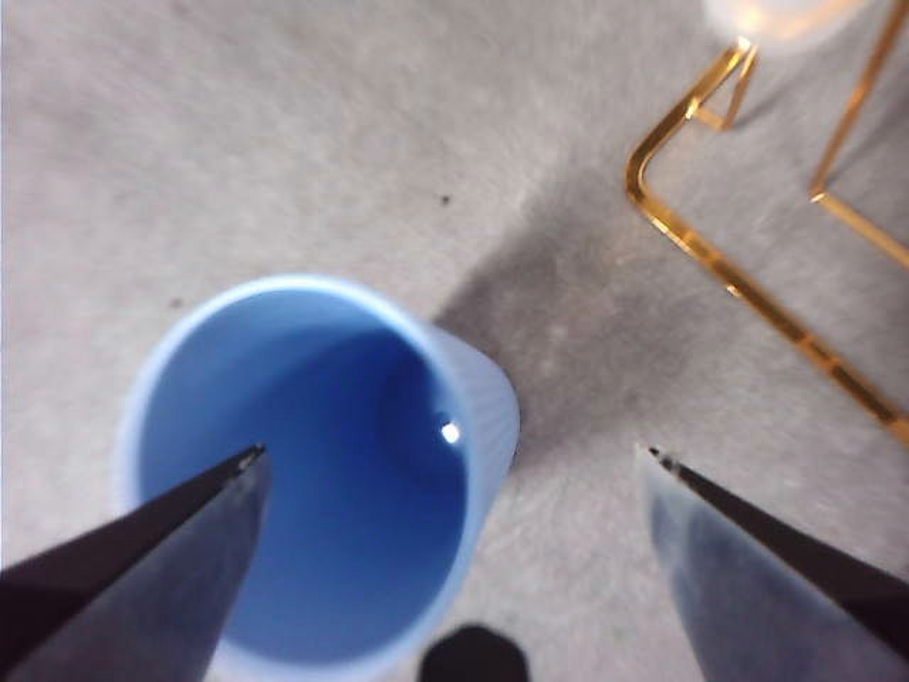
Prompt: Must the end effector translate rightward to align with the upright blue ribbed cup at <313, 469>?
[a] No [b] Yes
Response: a

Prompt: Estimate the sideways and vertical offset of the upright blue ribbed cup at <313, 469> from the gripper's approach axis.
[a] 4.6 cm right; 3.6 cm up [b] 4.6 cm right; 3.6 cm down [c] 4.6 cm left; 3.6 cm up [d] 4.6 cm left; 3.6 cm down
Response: d

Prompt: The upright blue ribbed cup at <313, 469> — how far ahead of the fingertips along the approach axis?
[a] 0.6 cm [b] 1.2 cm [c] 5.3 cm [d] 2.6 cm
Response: c

